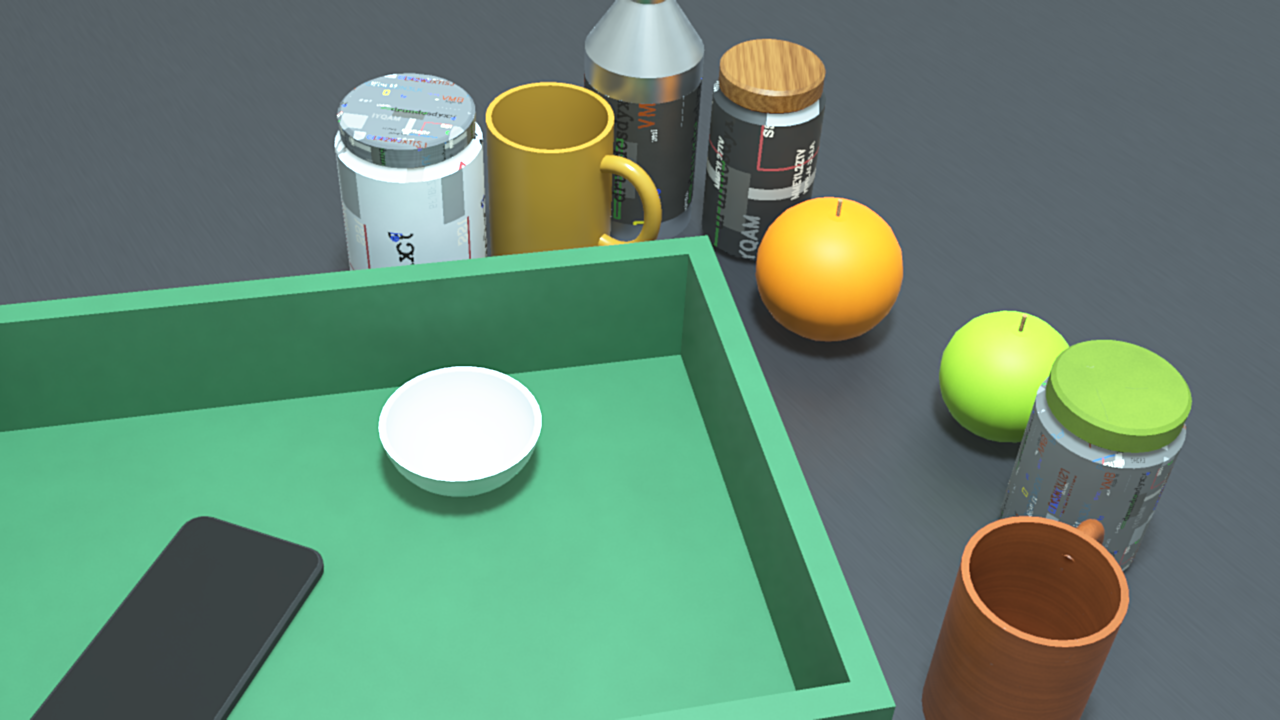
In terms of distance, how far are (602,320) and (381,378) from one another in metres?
0.12

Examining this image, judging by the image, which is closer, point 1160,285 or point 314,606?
point 314,606

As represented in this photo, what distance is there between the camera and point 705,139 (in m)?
0.97

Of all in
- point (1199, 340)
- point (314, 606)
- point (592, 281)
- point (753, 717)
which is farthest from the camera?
point (1199, 340)

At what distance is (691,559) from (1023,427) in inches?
7.34

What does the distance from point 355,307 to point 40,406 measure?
6.64 inches

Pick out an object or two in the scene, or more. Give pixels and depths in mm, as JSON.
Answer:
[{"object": "bowl", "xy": [460, 430], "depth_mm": 748}, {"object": "mug", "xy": [1033, 599], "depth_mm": 633}]

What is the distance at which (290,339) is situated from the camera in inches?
29.07

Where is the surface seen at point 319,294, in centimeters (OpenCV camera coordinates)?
(-16.1, -3.3, 72.3)

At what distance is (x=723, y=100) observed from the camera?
815 mm

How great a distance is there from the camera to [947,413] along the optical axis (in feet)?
2.57

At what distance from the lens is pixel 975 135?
98.7 cm

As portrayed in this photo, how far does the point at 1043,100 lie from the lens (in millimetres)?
1024

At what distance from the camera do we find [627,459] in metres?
0.74

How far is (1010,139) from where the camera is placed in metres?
0.98

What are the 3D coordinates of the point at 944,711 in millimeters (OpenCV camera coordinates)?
(131, 151, 616)

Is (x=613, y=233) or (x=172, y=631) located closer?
(x=172, y=631)

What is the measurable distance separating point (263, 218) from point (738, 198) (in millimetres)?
294
